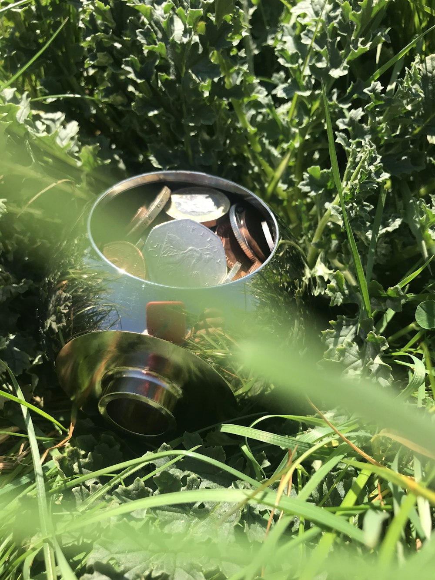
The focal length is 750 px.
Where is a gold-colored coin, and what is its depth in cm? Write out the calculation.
Location: (126, 257)
Endpoints: (106, 243), (145, 271)
Size in the image = sqrt((145 - 106)^2 + (271 - 243)^2) = 48 px
Actual size ≈ 1.6 cm
Distance from the camera = focal length * actual size / size in the image = 750 * 1.6 / 48 = 25.0 cm
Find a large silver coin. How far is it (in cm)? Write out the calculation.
Location: (184, 255)
Endpoints: (145, 245), (226, 266)
Size in the image = sqrt((226 - 145)^2 + (266 - 245)^2) = 84 px
Actual size ≈ 2.7 cm
Distance from the camera = focal length * actual size / size in the image = 750 * 2.7 / 84 = 24.1 cm
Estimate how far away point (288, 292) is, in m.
0.24
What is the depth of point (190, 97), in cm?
27.5
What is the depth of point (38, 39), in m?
0.29
